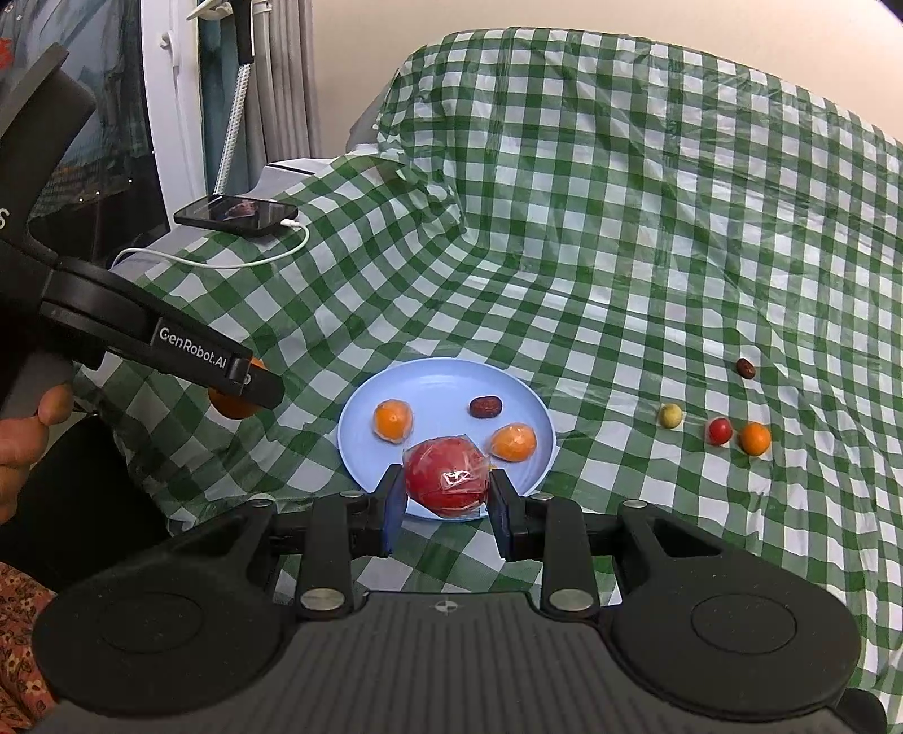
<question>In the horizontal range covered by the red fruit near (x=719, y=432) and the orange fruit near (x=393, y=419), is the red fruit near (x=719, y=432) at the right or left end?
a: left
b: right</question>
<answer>b</answer>
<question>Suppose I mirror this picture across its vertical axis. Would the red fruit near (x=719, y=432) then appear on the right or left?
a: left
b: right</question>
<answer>a</answer>
